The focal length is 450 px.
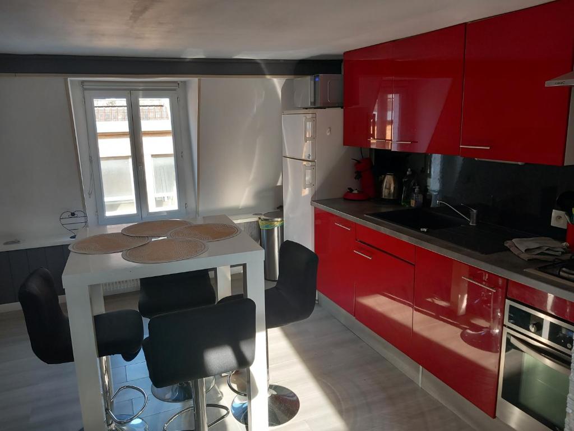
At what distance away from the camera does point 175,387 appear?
303 centimetres

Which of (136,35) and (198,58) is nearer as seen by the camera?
(136,35)

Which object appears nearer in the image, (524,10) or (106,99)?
(524,10)

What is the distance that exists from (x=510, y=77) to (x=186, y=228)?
204 centimetres

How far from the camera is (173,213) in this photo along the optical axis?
524 cm

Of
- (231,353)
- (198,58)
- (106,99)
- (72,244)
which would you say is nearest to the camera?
(231,353)

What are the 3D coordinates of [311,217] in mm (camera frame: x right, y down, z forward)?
(225, 18, 4145)

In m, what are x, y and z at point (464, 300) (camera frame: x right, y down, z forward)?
(0.99, 0.47, 2.50)

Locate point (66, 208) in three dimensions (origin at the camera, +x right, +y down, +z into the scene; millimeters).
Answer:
(-2235, -71, 4547)

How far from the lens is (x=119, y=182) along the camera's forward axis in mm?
4836

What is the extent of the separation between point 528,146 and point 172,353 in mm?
2060

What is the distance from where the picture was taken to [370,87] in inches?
145

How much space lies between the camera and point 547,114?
2256mm

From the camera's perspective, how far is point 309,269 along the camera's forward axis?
2447 millimetres

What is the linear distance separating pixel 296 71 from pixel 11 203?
9.86 feet

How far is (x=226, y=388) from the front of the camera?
10.1 feet

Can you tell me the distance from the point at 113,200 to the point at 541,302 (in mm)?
4201

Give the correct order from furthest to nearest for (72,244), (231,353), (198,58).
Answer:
(198,58), (72,244), (231,353)

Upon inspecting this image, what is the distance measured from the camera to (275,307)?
2.56 m

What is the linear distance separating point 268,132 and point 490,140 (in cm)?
273

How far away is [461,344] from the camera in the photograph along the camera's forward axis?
2557 millimetres

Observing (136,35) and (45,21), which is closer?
(45,21)

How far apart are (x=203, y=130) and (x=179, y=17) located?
2.47 meters
